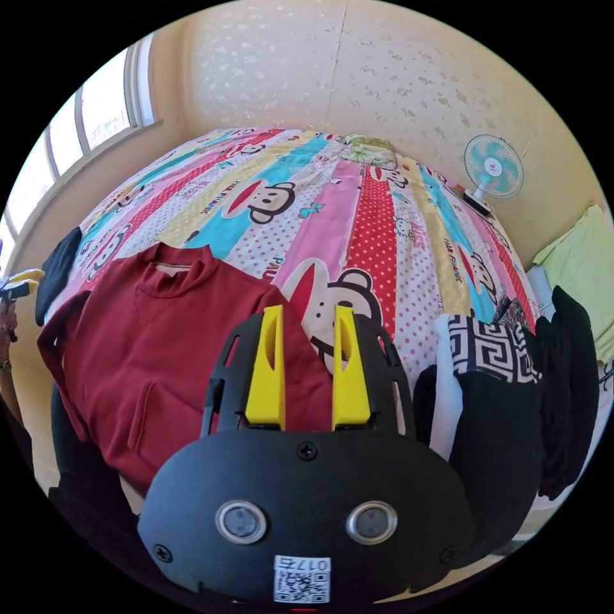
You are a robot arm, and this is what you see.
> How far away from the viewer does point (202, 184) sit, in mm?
I'd say 442 mm.
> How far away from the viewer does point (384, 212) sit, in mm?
I'd say 428 mm.
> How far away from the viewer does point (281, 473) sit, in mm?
I'd say 38 mm.
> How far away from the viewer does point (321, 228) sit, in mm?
I'd say 375 mm.
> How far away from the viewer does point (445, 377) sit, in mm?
I'd say 161 mm.
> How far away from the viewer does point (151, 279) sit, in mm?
I'd say 261 mm.
